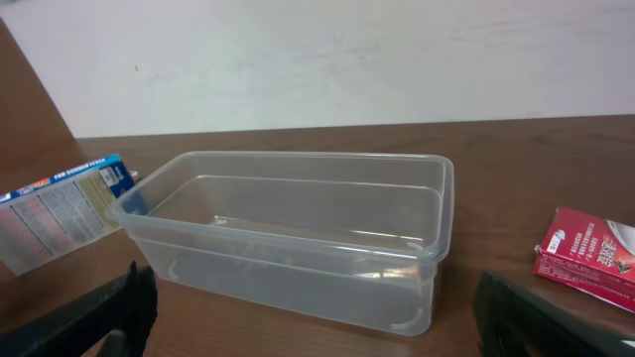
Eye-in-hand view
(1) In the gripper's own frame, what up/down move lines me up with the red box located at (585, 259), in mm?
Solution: 89 mm down
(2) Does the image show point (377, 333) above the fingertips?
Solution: No
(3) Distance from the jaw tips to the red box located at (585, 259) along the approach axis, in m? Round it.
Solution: About 0.13 m
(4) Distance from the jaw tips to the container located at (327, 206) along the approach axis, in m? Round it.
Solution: About 0.24 m
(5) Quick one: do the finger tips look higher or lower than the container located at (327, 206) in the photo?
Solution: Lower
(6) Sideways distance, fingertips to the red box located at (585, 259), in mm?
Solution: 209 mm to the right
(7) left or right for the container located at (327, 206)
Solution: Right
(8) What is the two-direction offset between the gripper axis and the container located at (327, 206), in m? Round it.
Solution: 0.01 m to the right, 0.11 m down
